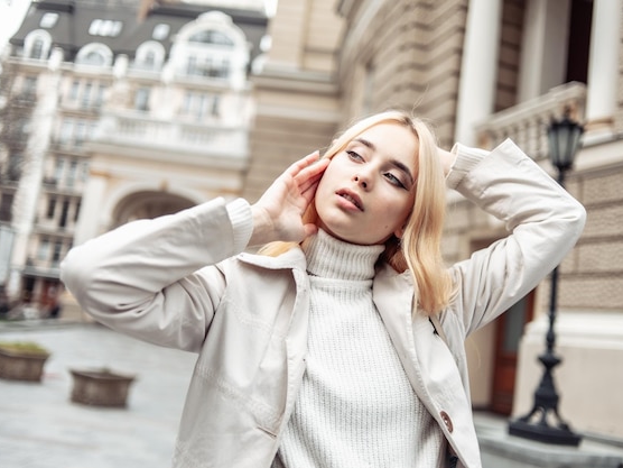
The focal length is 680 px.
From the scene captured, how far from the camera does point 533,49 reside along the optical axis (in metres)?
9.91

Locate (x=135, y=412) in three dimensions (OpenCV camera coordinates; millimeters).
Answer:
(-1945, 1964, 7490)

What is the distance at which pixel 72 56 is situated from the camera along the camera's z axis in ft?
34.3

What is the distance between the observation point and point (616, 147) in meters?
6.52

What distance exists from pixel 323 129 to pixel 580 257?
12574mm

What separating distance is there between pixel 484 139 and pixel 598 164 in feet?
8.68

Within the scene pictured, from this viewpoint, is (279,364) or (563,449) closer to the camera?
(279,364)

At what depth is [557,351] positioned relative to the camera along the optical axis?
22.2ft

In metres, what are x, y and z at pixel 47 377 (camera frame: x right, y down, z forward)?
(-3.57, 1.94, 9.23)

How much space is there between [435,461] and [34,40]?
804cm

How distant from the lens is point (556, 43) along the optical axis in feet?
32.1

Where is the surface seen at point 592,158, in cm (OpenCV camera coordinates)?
(286, -77, 683)

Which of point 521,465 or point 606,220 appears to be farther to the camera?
point 606,220

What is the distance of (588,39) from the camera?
9.92 meters

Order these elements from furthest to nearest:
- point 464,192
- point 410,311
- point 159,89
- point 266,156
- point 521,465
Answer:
1. point 159,89
2. point 266,156
3. point 521,465
4. point 464,192
5. point 410,311

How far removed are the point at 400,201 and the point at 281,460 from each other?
667 mm

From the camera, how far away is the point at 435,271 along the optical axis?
1653 mm

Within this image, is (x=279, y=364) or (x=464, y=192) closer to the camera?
(x=279, y=364)

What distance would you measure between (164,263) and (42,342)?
1468 centimetres

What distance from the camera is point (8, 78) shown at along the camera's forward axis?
302 inches

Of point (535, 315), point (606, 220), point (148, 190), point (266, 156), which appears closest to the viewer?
point (606, 220)

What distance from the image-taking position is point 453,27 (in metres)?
10.2

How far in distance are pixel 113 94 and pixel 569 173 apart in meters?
23.8
